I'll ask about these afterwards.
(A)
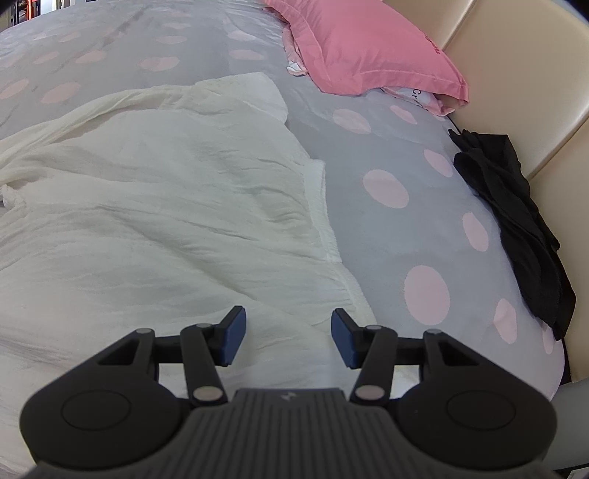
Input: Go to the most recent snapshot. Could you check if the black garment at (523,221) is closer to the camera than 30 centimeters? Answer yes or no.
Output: No.
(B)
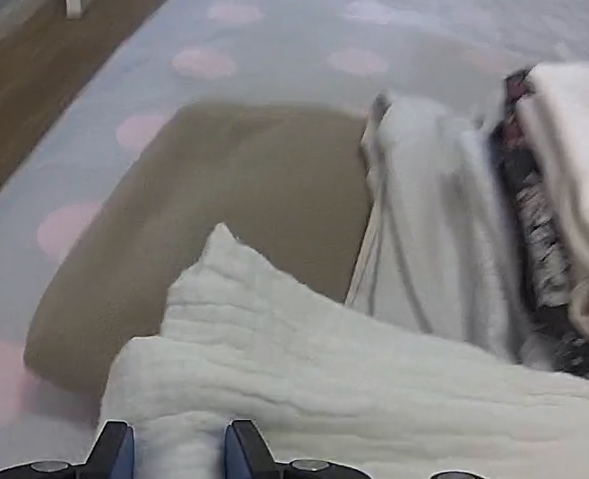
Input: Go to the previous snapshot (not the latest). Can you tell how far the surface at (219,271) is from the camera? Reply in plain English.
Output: I'd estimate 22.8 centimeters.
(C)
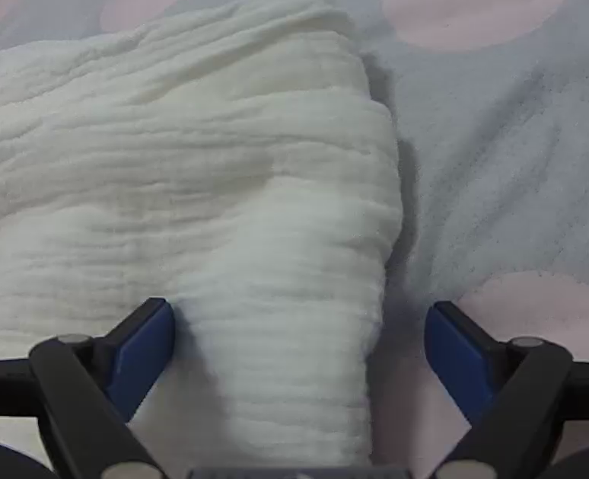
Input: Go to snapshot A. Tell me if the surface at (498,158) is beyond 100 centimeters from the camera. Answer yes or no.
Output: No.
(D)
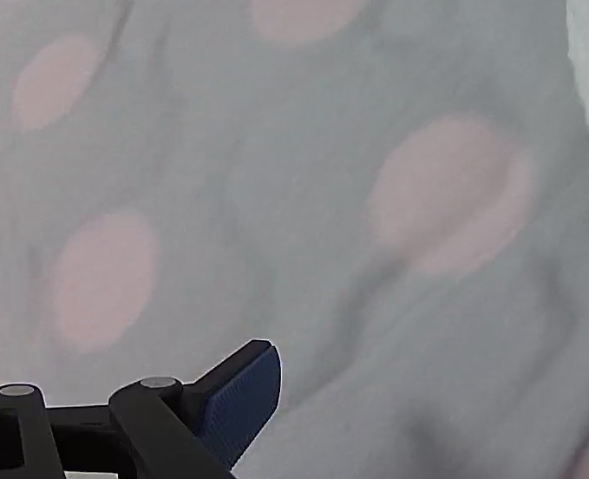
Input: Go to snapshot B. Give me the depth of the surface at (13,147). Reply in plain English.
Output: 134.2 centimeters.
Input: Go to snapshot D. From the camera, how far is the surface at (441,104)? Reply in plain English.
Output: I'd say 27.5 centimeters.
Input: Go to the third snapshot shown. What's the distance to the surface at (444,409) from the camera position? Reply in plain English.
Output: 14.9 centimeters, roughly.
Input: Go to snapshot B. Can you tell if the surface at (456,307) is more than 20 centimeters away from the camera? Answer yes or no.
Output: Yes.
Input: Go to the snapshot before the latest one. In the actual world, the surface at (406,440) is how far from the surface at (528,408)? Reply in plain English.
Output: Approximately 8.4 centimeters.
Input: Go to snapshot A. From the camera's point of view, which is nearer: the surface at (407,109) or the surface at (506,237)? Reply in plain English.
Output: The surface at (506,237) is closer to the camera.
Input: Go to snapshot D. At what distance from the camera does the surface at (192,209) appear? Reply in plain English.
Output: About 30.0 centimeters from the camera.
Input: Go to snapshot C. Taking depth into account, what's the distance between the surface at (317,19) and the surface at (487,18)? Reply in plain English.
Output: They're about 7.5 centimeters apart.
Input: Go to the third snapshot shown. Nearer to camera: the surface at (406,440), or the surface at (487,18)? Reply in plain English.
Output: The surface at (406,440) is nearer the lens.
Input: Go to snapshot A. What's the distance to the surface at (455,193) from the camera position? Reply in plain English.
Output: The surface at (455,193) sits about 42.1 centimeters away.
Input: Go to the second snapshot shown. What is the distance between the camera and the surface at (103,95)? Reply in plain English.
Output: About 63.1 centimeters from the camera.
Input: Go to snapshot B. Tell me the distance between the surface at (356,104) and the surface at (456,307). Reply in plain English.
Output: They're about 36.6 centimeters apart.
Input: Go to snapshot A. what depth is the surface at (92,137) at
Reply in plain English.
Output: About 25.3 centimeters from the camera.
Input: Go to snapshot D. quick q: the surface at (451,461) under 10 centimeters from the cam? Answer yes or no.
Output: No.
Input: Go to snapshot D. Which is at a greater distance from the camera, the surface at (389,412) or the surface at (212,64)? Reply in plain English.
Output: the surface at (212,64)
